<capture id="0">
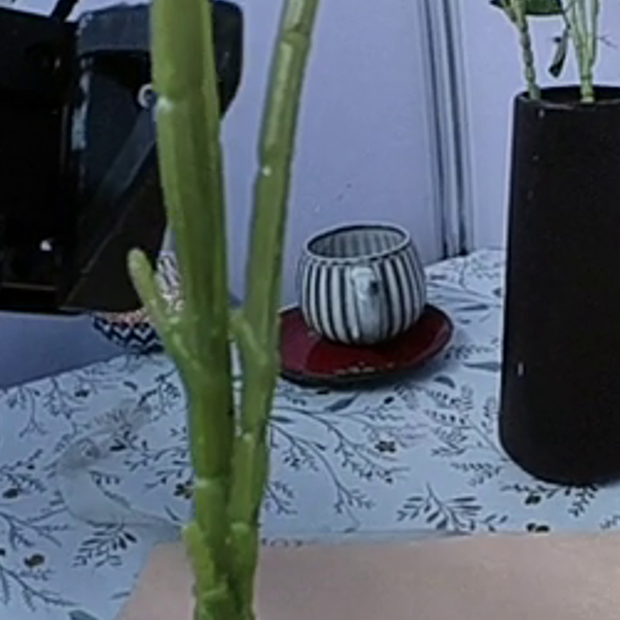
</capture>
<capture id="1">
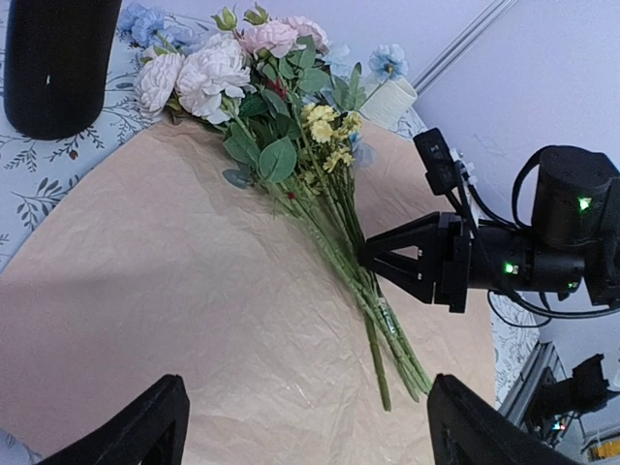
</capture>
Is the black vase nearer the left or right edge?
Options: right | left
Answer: left
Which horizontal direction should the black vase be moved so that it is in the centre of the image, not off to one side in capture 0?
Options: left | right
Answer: left
